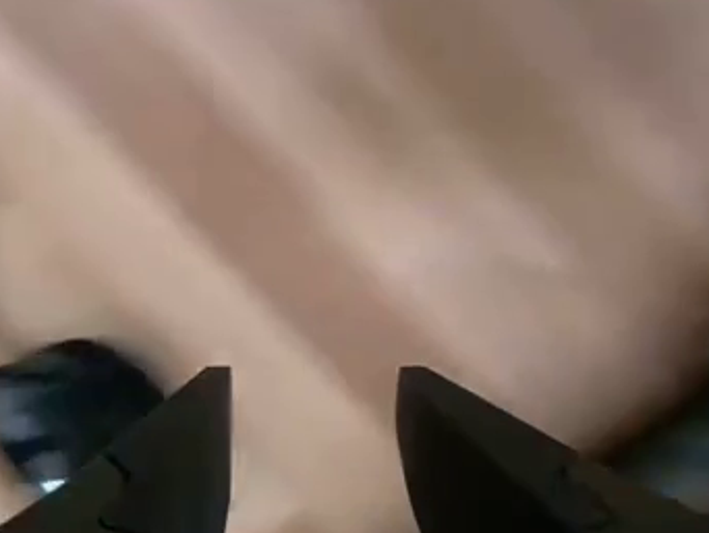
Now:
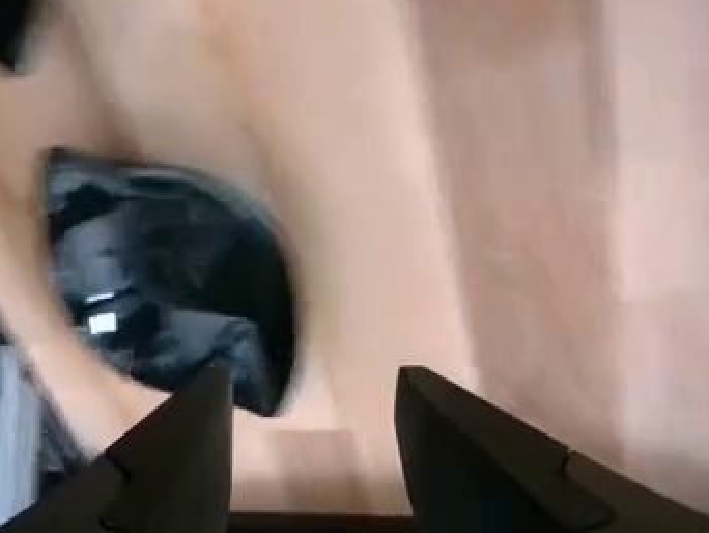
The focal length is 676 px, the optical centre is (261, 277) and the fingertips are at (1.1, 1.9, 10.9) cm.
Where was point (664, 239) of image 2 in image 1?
[384, 226]
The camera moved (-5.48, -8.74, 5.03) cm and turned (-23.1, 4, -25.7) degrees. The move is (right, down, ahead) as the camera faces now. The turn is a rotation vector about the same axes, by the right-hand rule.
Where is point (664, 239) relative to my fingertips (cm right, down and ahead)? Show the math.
Same point in image 1: (384, 226)
Lens distortion: small
Without the rotation = (384, 226) rotated by (23.1, -4, 25.7) degrees = (422, -4)
Shift in y = -4 - 239 = -243 px
Pixels from centre = -4 - 277 = -281 px
Depth = (focal length * move down - pixels from centre * move ahead) / shift = (676 * (-8.74) - (-281) * 5.03) / (-243) = (-5908.24 - (-1413.43)) / (-243) = -4494.81 / (-243) = 18.5 cm
Right of the camera = (x - centre x) * depth / focal length = (664 - 261) * 18.5 / 676 = 11.0 cm
Down from the camera = (y - centre y) * depth / focal length = (239 - 277) * 18.5 / 676 = -1.0 cm
Offset = (right, down, depth) - fingertips = (11.0, -1.0, 18.5) - (1.1, 1.9, 10.9) = (9.9, -2.9, 7.6) cm
Between the fingers? no
